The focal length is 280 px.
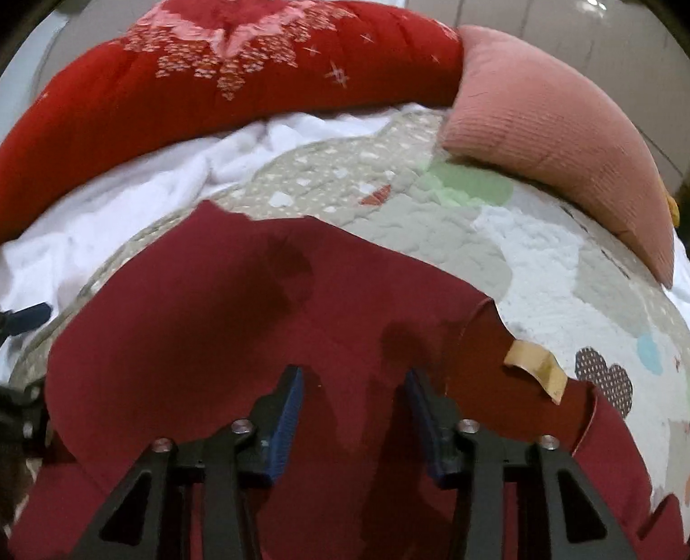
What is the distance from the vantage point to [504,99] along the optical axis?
194mm

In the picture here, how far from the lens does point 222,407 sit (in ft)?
0.340

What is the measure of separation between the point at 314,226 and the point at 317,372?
0.085 metres

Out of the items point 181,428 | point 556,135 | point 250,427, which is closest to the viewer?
point 250,427

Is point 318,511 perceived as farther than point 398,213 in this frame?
No

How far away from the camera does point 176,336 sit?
4.17 inches

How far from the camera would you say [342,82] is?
0.939 feet

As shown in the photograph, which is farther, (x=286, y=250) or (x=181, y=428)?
(x=286, y=250)

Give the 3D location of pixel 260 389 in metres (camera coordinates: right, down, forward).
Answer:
(-0.038, 0.048, 0.113)

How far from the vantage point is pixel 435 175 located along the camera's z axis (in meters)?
0.228

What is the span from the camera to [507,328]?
14.6cm

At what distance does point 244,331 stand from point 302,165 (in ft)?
0.524

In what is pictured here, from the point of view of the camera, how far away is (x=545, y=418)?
0.360ft

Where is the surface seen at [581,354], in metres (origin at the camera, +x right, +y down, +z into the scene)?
(0.168, 0.048, 0.140)

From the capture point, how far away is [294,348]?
12.6 cm

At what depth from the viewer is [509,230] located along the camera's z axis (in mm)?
202

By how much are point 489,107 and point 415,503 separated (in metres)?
0.301

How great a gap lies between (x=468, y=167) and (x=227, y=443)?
0.913 ft

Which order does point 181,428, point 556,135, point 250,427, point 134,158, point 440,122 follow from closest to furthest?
point 250,427 → point 181,428 → point 556,135 → point 134,158 → point 440,122

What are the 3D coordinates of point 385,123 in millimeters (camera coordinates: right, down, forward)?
(49, -197, 307)

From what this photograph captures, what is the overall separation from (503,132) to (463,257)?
13.2 cm

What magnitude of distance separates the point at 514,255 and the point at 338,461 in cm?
19.0
